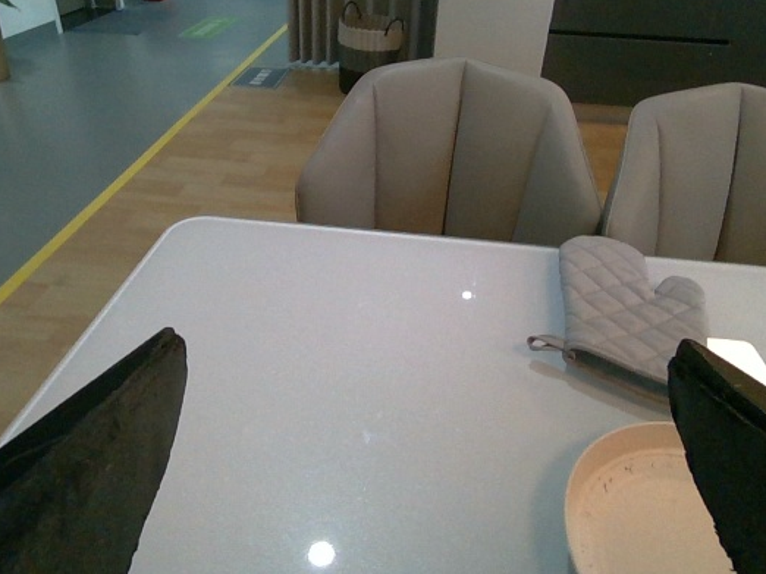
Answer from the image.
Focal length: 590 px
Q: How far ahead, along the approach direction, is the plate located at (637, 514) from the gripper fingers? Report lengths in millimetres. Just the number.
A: 197
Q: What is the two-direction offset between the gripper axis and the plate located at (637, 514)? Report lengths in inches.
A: 7.7 right, 13.4 down
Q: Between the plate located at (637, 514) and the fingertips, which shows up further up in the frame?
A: the fingertips
